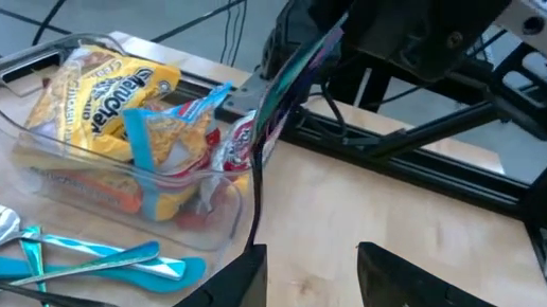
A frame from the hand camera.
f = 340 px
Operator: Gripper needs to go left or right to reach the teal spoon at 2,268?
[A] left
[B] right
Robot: [A] left
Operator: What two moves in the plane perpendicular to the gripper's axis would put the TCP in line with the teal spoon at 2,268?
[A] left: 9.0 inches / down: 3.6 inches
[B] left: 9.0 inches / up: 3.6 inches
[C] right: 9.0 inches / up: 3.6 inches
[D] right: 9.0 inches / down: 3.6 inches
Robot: [A] left: 9.0 inches / down: 3.6 inches
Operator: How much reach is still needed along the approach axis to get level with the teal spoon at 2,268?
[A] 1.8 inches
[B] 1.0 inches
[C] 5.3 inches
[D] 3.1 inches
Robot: [C] 5.3 inches
